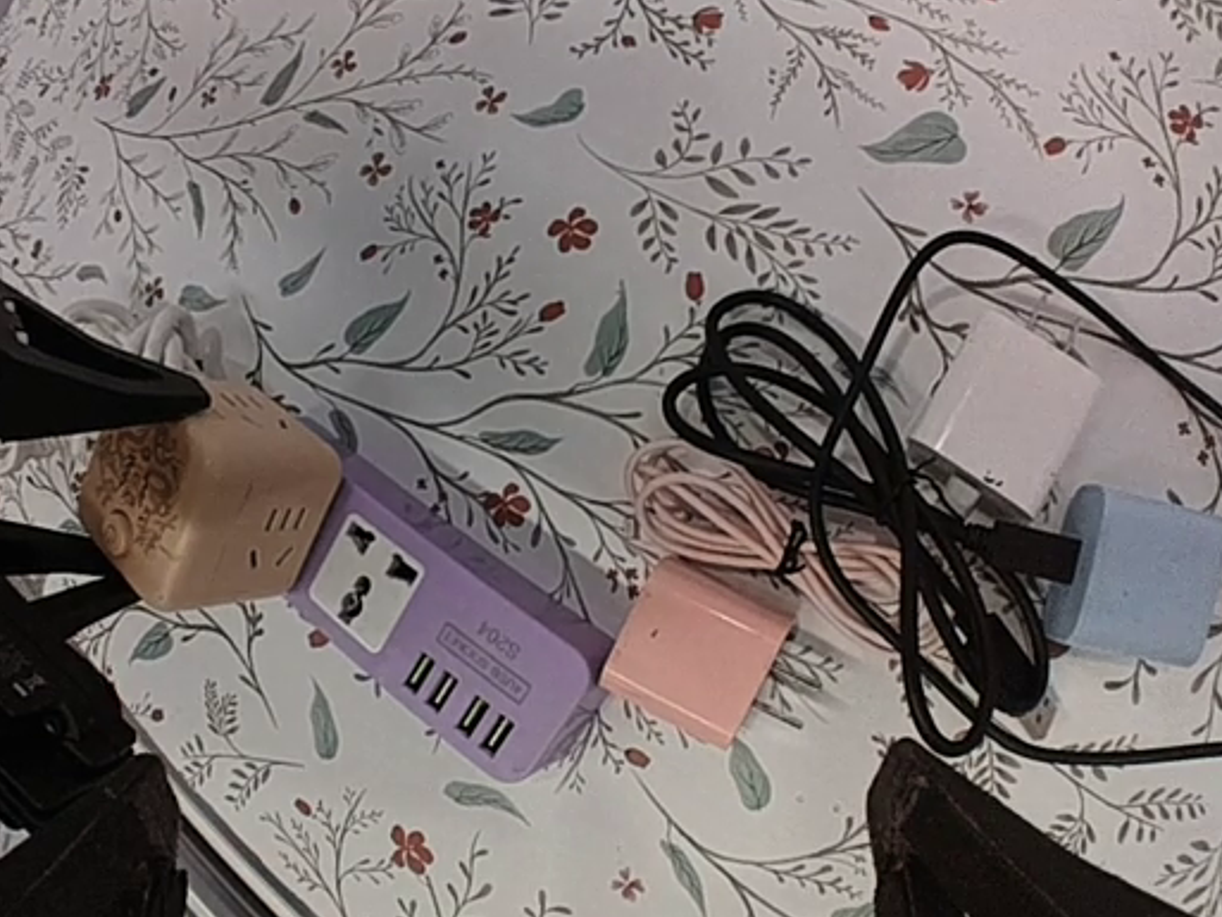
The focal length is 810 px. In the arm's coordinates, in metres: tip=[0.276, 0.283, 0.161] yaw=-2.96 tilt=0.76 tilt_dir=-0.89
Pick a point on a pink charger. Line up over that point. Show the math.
Pink charger: at (701, 653)
Where the gripper would land: (717, 672)
Gap right in the image ~ -0.004 m
Gap up in the image ~ 0.006 m
Image right, in the arm's axes = (cos(yaw), sin(yaw)) = (cos(-2.96), sin(-2.96)) = (-0.984, -0.181)
Image up, in the arm's axes = (-sin(yaw), cos(yaw)) = (0.181, -0.984)
Move = gap right * image right + gap up * image up = -0.004 * (-0.984, -0.181) + 0.006 * (0.181, -0.984) = (0.005, -0.005) m
Target = tip + move = (0.276, 0.283) + (0.005, -0.005) = (0.281, 0.278) m
Distance to move = sqrt(0.005**2 + (-0.005)**2) = 0.007 m
Lined up before moving (within 0.02 m)? 0.007 < 0.02, so yes
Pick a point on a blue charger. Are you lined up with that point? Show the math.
Blue charger: at (1149, 577)
Where the gripper would land: (717, 672)
Gap right in the image ~ 0.118 m
Gap up in the image ~ 0.015 m
Image right, in the arm's axes = (cos(yaw), sin(yaw)) = (cos(-2.96), sin(-2.96)) = (-0.984, -0.181)
Image up, in the arm's axes = (-sin(yaw), cos(yaw)) = (0.181, -0.984)
Move = gap right * image right + gap up * image up = 0.118 * (-0.984, -0.181) + 0.015 * (0.181, -0.984) = (-0.113, -0.036) m
Target = tip + move = (0.276, 0.283) + (-0.113, -0.036) = (0.163, 0.247) m
Distance to move = sqrt((-0.113)**2 + (-0.036)**2) = 0.119 m
Lined up (within 0.02 m)? 0.119 >= 0.02, so no
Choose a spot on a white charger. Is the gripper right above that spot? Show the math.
White charger: at (1011, 410)
Where the gripper would land: (717, 672)
Gap right in the image ~ 0.084 m
Gap up in the image ~ 0.063 m
Image right, in the arm's axes = (cos(yaw), sin(yaw)) = (cos(-2.96), sin(-2.96)) = (-0.984, -0.181)
Image up, in the arm's axes = (-sin(yaw), cos(yaw)) = (0.181, -0.984)
Move = gap right * image right + gap up * image up = 0.084 * (-0.984, -0.181) + 0.063 * (0.181, -0.984) = (-0.071, -0.077) m
Target = tip + move = (0.276, 0.283) + (-0.071, -0.077) = (0.205, 0.206) m
Distance to move = sqrt((-0.071)**2 + (-0.077)**2) = 0.105 m
Lined up (within 0.02 m)? 0.105 >= 0.02, so no
